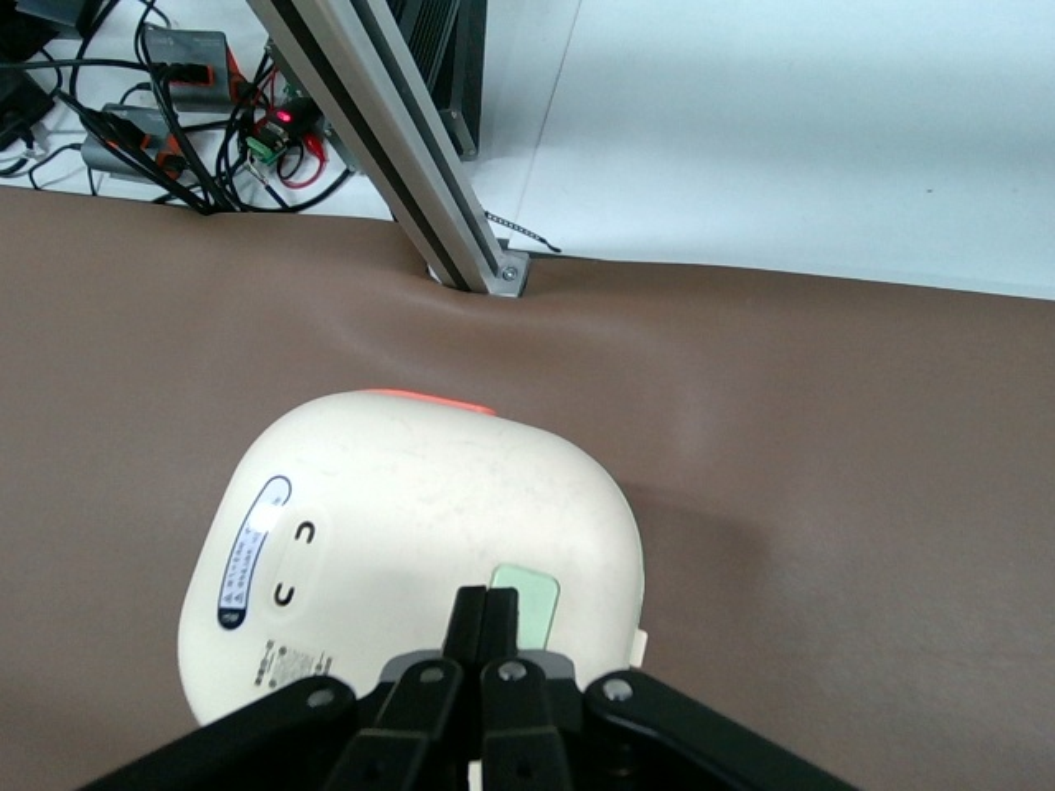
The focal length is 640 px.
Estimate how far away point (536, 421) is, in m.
0.458
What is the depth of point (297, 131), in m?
0.573
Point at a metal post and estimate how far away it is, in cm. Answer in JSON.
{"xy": [342, 48], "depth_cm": 28.3}
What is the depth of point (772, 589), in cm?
39.2
